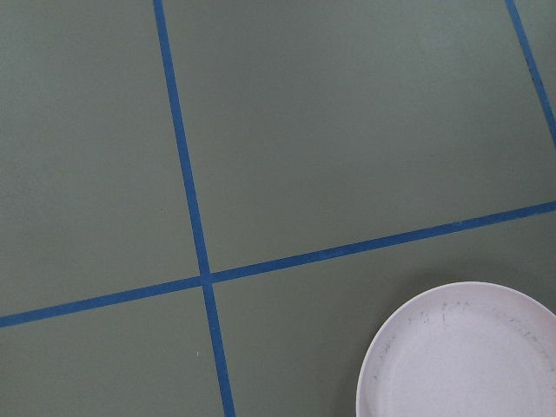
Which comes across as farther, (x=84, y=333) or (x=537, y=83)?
(x=537, y=83)

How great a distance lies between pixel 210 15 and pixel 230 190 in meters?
0.202

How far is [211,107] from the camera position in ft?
1.412

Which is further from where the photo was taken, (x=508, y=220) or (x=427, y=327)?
(x=508, y=220)

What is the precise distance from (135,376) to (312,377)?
168mm

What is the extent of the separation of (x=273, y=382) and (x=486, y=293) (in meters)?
0.222

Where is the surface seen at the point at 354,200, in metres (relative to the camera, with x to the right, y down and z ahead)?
(0.079, -0.011, 0.419)

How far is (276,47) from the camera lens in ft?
1.463

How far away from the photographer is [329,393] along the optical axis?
0.386 metres

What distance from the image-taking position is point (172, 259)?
0.401 meters

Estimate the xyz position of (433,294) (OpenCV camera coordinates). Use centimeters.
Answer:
(14.8, 7.9, 38.4)

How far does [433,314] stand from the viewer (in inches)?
15.55

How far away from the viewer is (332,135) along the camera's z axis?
430 mm

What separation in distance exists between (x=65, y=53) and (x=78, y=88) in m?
0.044

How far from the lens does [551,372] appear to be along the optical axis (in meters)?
0.386

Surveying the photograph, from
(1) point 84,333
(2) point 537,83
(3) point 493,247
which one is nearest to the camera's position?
(1) point 84,333

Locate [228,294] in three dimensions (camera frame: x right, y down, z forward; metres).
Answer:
(-0.050, 0.082, 0.398)

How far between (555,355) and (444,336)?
10.6 centimetres

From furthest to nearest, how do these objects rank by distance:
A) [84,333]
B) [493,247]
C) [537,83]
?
[537,83] > [493,247] > [84,333]

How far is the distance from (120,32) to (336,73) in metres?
0.241

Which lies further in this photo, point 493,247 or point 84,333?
point 493,247

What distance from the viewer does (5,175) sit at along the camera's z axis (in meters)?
0.409

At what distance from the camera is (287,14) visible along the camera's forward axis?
0.454m
